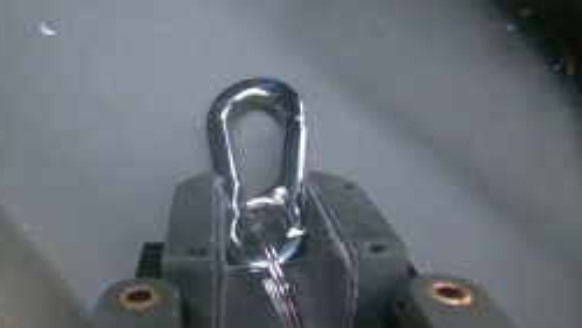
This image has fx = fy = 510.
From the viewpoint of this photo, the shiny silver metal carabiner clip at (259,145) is 4.2 in away.
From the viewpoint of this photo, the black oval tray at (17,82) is 4.8 in away.
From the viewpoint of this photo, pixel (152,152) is 4.9 in away.
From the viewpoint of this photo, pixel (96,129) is 4.9 in away.
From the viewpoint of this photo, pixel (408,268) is 3.1 in away.
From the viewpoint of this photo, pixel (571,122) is 5.3 in away.
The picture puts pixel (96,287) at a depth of 4.7 in.
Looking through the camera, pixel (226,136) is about 4.1 in away.
